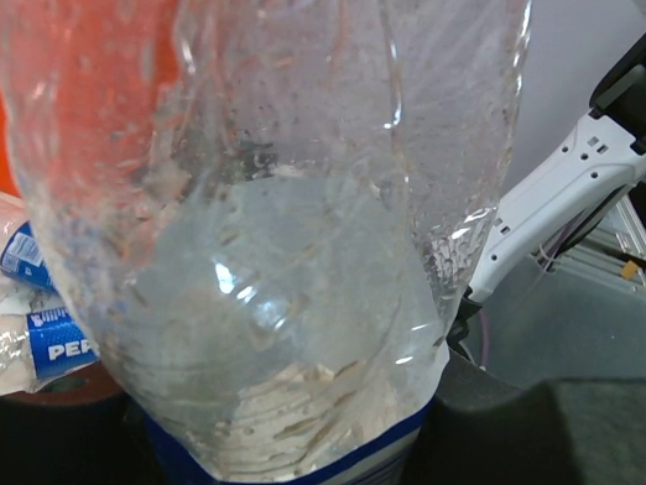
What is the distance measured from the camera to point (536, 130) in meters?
0.69

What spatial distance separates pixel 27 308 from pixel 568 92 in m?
0.69

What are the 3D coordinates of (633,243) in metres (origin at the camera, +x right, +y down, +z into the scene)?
(0.605, 0.001, 0.943)

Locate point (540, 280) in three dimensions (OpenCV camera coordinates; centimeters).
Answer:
(34.2, 5.9, 76.4)

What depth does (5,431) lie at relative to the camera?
0.03 meters

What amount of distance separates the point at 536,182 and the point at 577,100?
0.29 metres

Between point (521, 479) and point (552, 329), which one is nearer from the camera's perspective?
point (521, 479)

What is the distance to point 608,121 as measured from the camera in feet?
1.33

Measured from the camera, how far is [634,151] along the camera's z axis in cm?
39.4

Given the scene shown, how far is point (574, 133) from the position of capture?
0.42 meters

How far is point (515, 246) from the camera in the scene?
1.447ft

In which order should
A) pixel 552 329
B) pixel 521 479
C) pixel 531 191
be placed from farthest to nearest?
pixel 552 329 → pixel 531 191 → pixel 521 479

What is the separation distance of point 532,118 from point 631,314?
1.225 ft

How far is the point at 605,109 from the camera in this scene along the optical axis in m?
0.41

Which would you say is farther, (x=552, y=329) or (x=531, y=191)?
(x=552, y=329)

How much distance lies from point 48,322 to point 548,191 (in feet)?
1.45

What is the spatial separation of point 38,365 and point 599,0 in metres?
0.70

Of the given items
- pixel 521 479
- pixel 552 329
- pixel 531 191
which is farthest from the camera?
pixel 552 329

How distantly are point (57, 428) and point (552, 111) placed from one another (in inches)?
29.01

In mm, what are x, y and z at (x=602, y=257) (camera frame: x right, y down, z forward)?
(502, 28, 871)

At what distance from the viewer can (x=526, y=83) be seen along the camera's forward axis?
0.65 meters

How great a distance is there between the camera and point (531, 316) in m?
0.70

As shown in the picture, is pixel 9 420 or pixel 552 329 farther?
pixel 552 329
